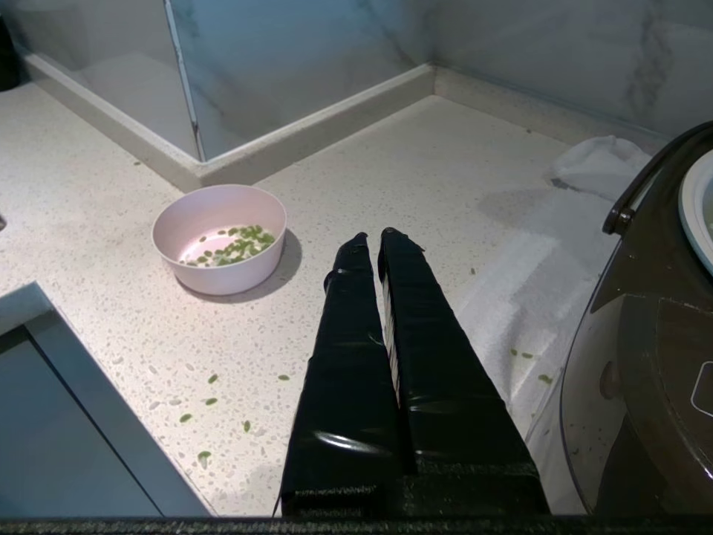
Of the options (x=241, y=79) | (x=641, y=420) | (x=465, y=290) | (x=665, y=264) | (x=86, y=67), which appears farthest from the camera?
(x=86, y=67)

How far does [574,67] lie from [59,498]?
2.780 ft

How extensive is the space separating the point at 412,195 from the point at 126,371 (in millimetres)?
336

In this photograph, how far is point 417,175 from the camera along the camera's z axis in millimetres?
561

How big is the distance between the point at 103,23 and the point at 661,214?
532 millimetres

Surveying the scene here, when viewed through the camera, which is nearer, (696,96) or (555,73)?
(696,96)

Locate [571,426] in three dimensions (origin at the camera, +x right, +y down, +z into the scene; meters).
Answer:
(0.074, 0.055, 0.167)

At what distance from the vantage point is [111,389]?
0.355m

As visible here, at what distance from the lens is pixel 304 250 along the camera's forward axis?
1.509ft

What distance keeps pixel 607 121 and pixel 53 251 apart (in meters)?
0.637

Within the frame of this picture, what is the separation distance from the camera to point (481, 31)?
64.6 cm

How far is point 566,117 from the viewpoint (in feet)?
2.016

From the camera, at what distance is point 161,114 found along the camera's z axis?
50.0 cm

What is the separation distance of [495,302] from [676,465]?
11.25 inches

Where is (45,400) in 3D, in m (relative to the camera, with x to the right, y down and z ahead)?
(-0.345, 0.148, 0.512)

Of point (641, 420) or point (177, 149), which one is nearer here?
point (641, 420)

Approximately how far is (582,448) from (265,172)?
0.460m

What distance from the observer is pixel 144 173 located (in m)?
0.551

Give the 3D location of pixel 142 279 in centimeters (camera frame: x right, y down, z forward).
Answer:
(-19.6, 1.1, 42.8)

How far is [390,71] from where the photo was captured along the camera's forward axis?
25.76 inches

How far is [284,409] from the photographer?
337 mm

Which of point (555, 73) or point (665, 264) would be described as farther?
point (555, 73)

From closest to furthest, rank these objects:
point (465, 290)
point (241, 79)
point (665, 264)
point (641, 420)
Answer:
point (641, 420) < point (665, 264) < point (465, 290) < point (241, 79)
